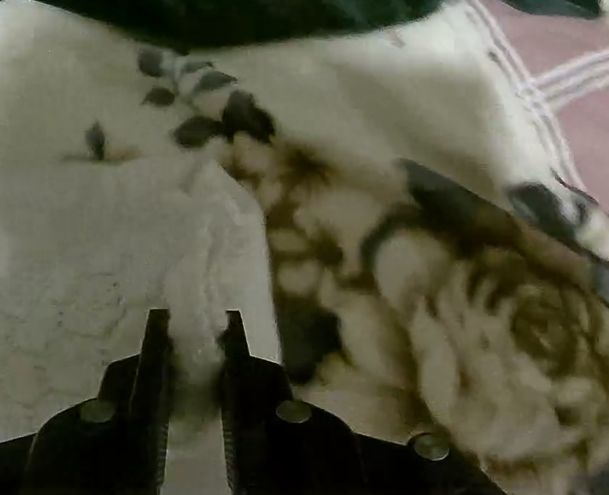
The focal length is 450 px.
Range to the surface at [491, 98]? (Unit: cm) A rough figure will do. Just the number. 25
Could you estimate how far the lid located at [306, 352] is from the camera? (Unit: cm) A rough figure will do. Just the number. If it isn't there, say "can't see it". can't see it
